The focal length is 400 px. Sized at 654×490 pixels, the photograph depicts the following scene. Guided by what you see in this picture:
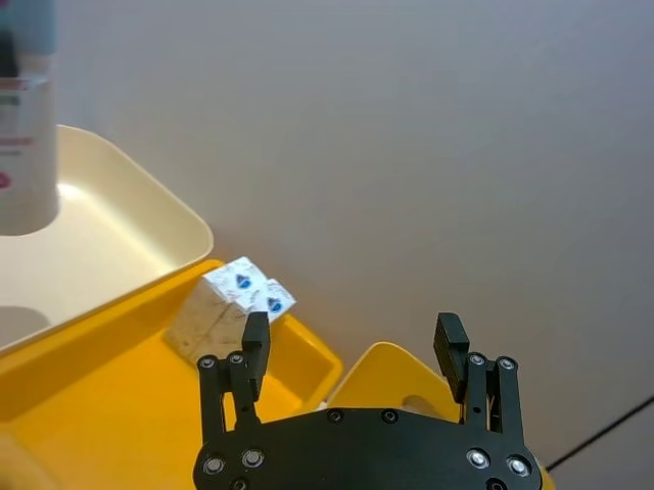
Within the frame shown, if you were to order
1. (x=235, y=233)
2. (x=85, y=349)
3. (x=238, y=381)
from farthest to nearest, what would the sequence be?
(x=235, y=233), (x=85, y=349), (x=238, y=381)

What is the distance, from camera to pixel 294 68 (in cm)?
36.1

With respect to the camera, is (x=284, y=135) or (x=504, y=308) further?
(x=284, y=135)

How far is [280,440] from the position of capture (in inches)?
4.46

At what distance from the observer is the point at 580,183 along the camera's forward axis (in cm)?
29.2

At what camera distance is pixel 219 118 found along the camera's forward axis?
41.1 centimetres

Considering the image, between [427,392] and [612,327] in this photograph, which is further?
[427,392]

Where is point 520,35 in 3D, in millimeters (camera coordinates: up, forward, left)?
(149, 283, -136)

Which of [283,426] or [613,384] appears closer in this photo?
[283,426]

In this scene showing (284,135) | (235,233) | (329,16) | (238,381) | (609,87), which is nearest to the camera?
(238,381)

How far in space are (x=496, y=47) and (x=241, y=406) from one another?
0.29 metres

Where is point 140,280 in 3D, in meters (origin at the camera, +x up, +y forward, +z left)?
(-0.039, 0.447, 0.211)

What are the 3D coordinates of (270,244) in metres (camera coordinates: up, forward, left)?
(0.001, 0.427, 0.062)

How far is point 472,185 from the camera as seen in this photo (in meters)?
0.33

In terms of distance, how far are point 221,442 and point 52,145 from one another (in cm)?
19.9

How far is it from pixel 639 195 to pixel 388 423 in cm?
27.2

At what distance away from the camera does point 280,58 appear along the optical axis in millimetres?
364

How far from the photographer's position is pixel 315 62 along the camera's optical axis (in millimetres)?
352

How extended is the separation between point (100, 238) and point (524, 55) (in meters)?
0.46

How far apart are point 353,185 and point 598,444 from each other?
0.31 metres

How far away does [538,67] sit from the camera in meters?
0.28

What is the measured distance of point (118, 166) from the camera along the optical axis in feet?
1.57
